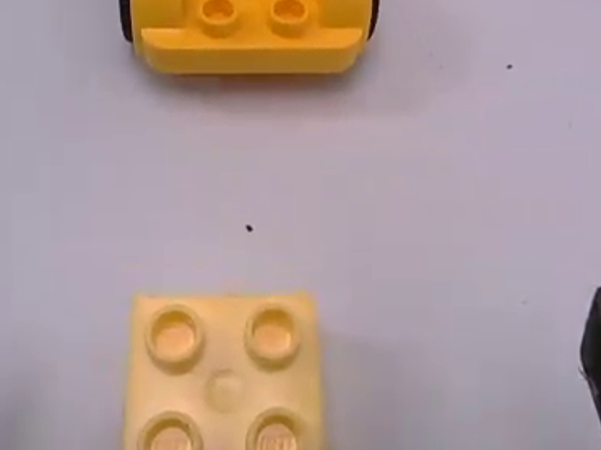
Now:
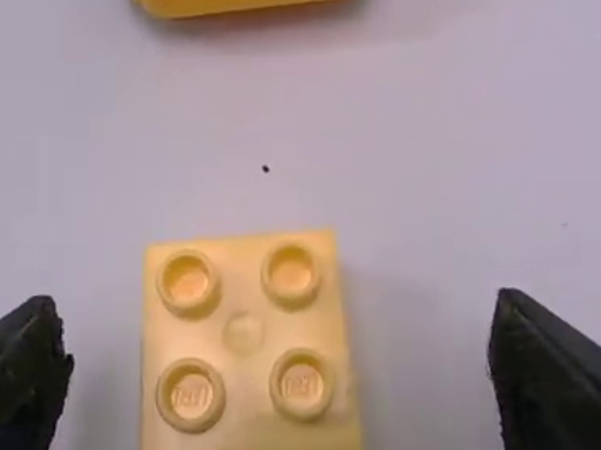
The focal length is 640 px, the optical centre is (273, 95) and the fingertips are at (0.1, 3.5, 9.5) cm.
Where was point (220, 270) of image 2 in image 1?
[206, 327]
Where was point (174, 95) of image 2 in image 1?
[167, 149]
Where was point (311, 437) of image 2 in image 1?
out of view
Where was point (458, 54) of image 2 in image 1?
[440, 133]
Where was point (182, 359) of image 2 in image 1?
[164, 412]
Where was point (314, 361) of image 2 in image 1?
[289, 422]
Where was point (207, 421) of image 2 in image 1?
out of view
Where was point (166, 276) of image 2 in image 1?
[154, 329]
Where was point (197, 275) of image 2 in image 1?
[183, 330]
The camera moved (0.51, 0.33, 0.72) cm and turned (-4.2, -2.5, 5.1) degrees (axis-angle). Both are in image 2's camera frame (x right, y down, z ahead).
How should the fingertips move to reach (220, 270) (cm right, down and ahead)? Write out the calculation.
Match in image 1: (206, 327)
Lens distortion: small
With the camera's turn undone = (206, 327) rotated by (4.2, 2.5, -5.1) degrees = (254, 278)
Parallax in x = 254 - 220 = 34 px
Pixels from centre = 254 - 273 = -19 px
Depth = (focal length * move right - pixels from centre * move ahead) / parallax = (640 * 0.51 - (-19) * 0.72) / 34 = (326.4 - (-13.68)) / 34 = 340.08 / 34 = 10.0 cm
Right of the camera = (x - centre x) * depth / focal length = (220 - 273) * 10.0 / 640 = -0.8 cm
Down from the camera = (y - centre y) * depth / focal length = (270 - 95) * 10.0 / 640 = 2.7 cm
Offset = (right, down, depth) - fingertips = (-0.8, 2.7, 10.0) - (0.1, 3.5, 9.5) = (-0.9, -0.8, 0.5) cm
Between the fingers? maybe
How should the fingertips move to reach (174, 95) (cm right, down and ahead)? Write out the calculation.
Match in image 1: (167, 149)
Lens distortion: small
With the camera's turn undone = (167, 149) rotated by (4.2, 2.5, -5.1) degrees = (199, 110)
Parallax in x = 199 - 174 = 25 px
Pixels from centre = 199 - 273 = -74 px
Depth = (focal length * move right - pixels from centre * move ahead) / parallax = (640 * 0.51 - (-74) * 0.72) / 25 = (326.4 - (-53.28)) / 25 = 379.68 / 25 = 15.2 cm
Right of the camera = (x - centre x) * depth / focal length = (174 - 273) * 15.2 / 640 = -2.4 cm
Down from the camera = (y - centre y) * depth / focal length = (95 - 95) * 15.2 / 640 = 0.0 cm
Offset = (right, down, depth) - fingertips = (-2.4, 0.0, 15.2) - (0.1, 3.5, 9.5) = (-2.5, -3.5, 5.7) cm
Between the fingers? no
